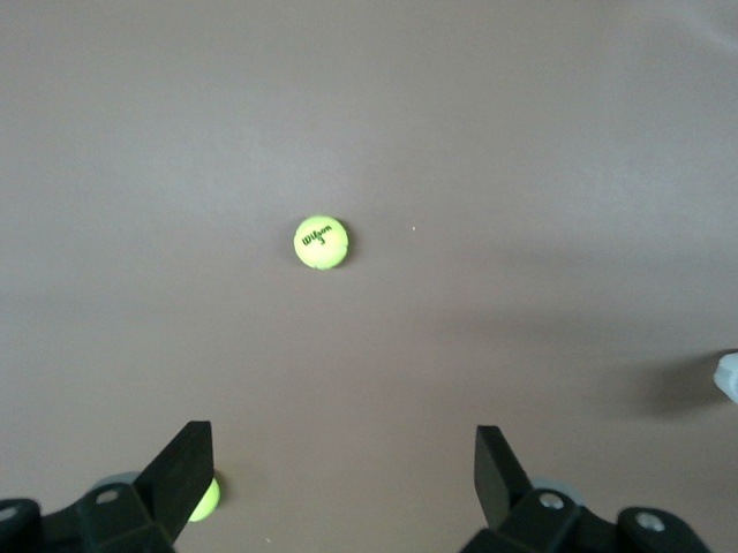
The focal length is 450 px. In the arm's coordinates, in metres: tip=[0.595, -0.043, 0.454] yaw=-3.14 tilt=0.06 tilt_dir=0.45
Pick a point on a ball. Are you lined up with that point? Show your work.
Ball: at (321, 236)
Where the gripper would land: (384, 288)
Gap right in the image ≈ -0.077 m
Gap up in the image ≈ 0.073 m
Image right, in the arm's axes = (cos(yaw), sin(yaw)) = (cos(-3.14), sin(-3.14)) = (-1.000, -0.002)
Image up, in the arm's axes = (-sin(yaw), cos(yaw)) = (0.002, -1.000)
Move = gap right × image right + gap up × image up = -0.077 × (-1.000, -0.002) + 0.073 × (0.002, -1.000) = (0.077, -0.073) m
Goal = tip + move = (0.595, -0.043) + (0.077, -0.073) = (0.672, -0.116) m
Distance to move = √(0.077² + (-0.073)²) = 0.106 m
Lined up (within 0.02 m)? 0.106 ≥ 0.02, so no
